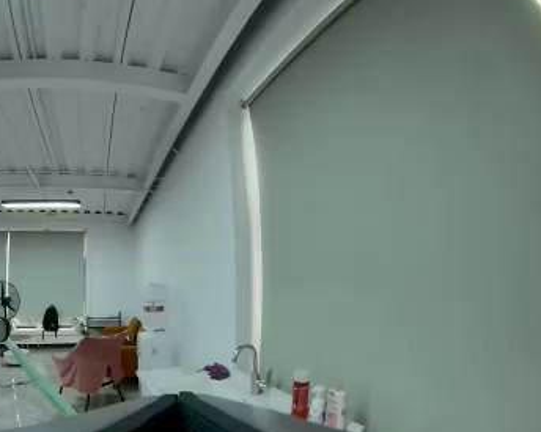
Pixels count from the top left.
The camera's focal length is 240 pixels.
Relative to the camera, is the spot at (16, 183) nearer than the spot at (36, 399)? (yes/no)
no
Depth estimate for the spot at (189, 135), please. Give it in metres. No need to be exact.
roughly 2.2 m
what is distance of the spot at (95, 324) to the camera
Give it in metres. No need to be exact.
roughly 3.3 m
Which lies at a shorter distance from the camera: the spot at (222, 324) or the spot at (24, 135)?
the spot at (222, 324)
What's the straight distance from the spot at (189, 135) over to the spot at (36, 399)? Give it in metres. No need to be exact.
roughly 3.2 m
Depth reading at the spot at (40, 195)? Give it in metres. No need to be exact.
roughly 2.6 m
Between the spot at (24, 135) and the spot at (16, 183), what's the distance? Give it in metres. No need to be exact.
roughly 1.1 m
